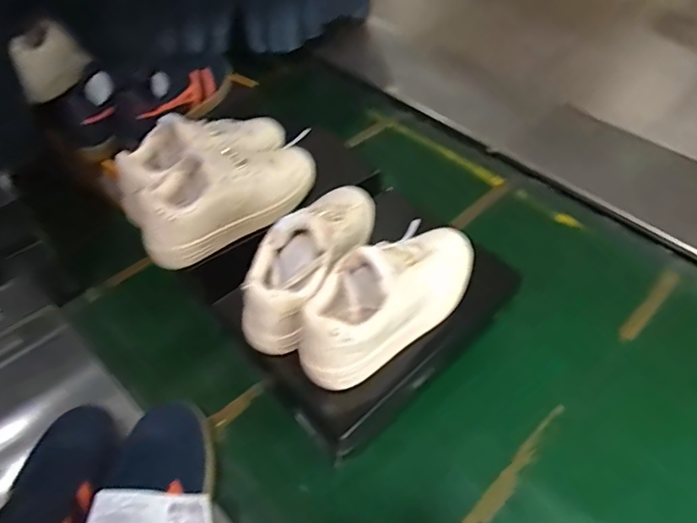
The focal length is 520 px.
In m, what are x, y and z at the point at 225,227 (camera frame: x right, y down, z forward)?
(-0.156, -0.044, 0.667)

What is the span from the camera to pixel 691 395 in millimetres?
938

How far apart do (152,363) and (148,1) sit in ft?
1.92

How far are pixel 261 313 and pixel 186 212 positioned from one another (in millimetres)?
168

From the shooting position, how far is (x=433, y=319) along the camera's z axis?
2.015 feet

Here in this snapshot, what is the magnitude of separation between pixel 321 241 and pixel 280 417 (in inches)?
9.87

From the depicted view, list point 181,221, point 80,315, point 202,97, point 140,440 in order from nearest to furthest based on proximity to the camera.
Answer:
1. point 140,440
2. point 181,221
3. point 80,315
4. point 202,97

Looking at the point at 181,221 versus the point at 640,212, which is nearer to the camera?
the point at 181,221

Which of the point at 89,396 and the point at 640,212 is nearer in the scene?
the point at 89,396

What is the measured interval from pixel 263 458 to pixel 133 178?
391mm

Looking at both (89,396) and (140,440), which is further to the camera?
(89,396)

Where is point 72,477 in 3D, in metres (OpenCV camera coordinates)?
(-0.274, 0.215, 0.520)

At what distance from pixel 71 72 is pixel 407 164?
1.993 feet

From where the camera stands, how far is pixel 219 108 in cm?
88.7

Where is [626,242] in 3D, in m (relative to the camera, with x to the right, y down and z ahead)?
(0.460, -0.031, 0.867)

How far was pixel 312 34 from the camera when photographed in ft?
3.73

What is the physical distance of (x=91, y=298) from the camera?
2.471 ft

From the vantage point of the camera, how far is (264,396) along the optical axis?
67.3 centimetres

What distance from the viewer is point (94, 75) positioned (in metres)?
0.79

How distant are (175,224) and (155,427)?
0.23m

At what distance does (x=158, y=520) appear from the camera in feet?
1.58

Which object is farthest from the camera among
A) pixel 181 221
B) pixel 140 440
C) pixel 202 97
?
pixel 202 97

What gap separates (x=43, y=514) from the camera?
1.612ft
